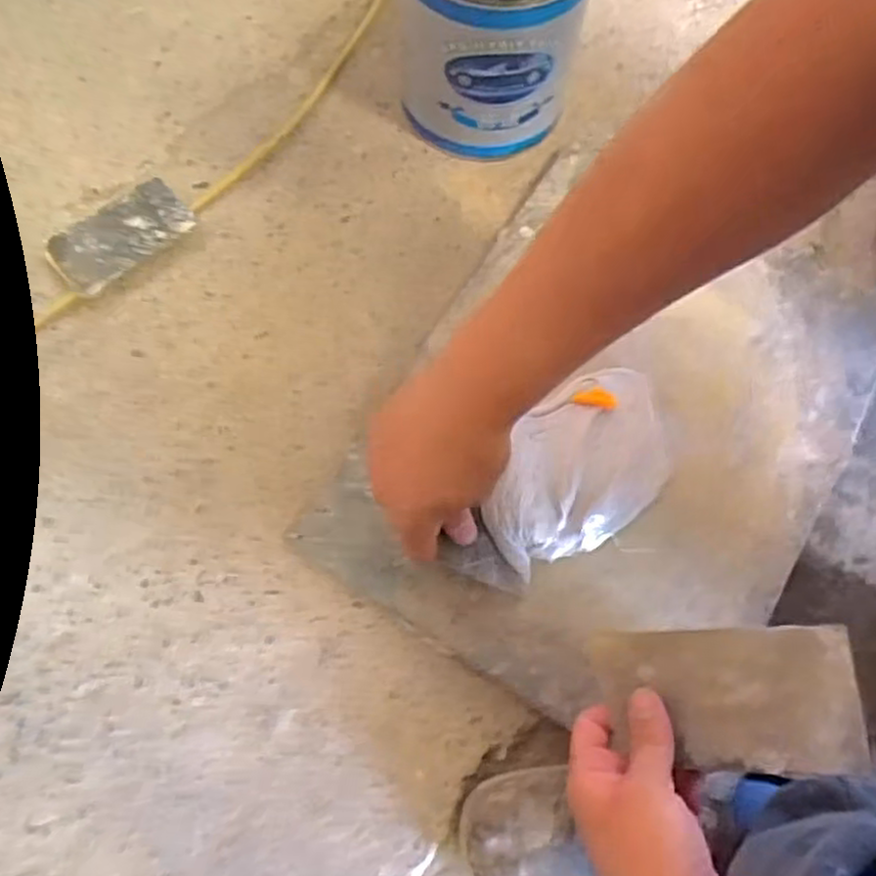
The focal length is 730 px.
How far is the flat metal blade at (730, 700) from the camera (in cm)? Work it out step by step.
Opposite edges: (606, 707), (861, 699)
Actual span ≈ 14.3 cm
Span in pixels = √((861 − 606)² + (707 − 699)²) = 255 px
Distance from the camera = focal length × actual span ÷ span in pixels = 730 × 14.3 ÷ 255 = 40.9 cm
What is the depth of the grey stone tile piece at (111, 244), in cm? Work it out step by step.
Opposite edges: (58, 276), (178, 196)
Actual span ≈ 12.1 cm
Span in pixels = √((178 − 58)² + (276 − 196)²) = 144 px
Distance from the camera = focal length × actual span ÷ span in pixels = 730 × 12.1 ÷ 144 = 61.3 cm
